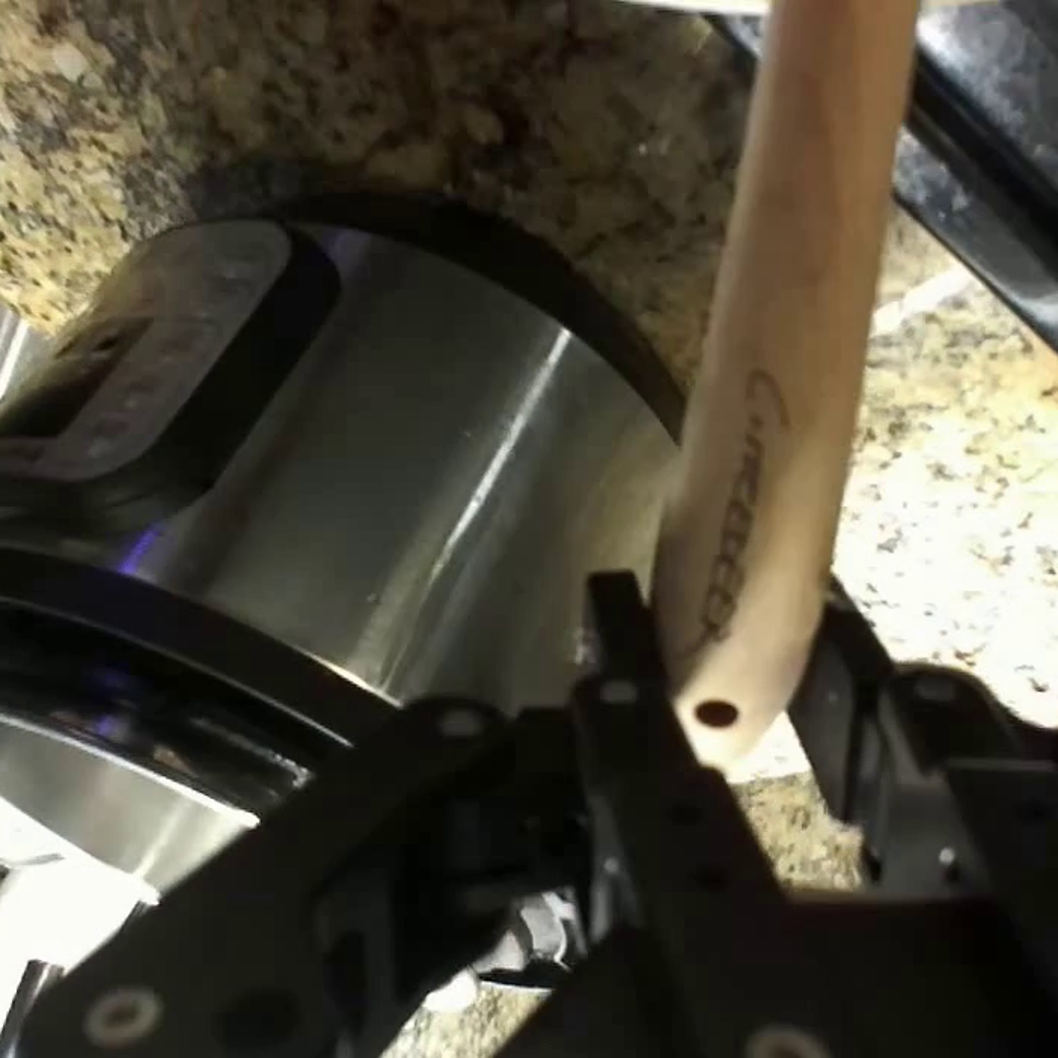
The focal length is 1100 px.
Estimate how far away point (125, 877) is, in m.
0.428
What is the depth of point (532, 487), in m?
0.321
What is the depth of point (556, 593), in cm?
32.0
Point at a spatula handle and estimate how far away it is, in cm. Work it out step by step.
Location: (795, 302)
Opposite edges: (703, 361), (861, 393)
Span in the image = sqrt((861 - 703)^2 + (393 - 361)^2) = 161 px
Actual span ≈ 2.1 cm
Depth = focal length * actual span / span in the image = 1100 * 2.1 / 161 = 14.3 cm
